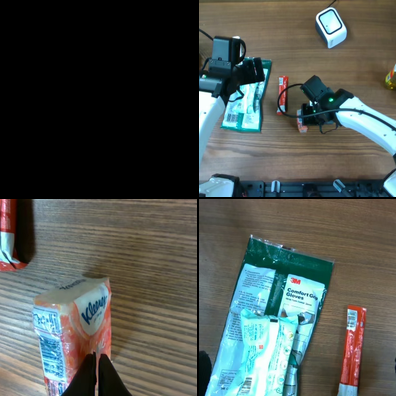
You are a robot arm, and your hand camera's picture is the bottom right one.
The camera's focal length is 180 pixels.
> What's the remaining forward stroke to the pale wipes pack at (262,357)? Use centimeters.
Roughly 10.5 cm.
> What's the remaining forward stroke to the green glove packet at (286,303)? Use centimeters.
Roughly 16.8 cm.
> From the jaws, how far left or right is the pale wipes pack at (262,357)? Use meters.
Just about 0.054 m to the left.
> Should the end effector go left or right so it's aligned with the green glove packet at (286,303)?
Left, judging by the image.
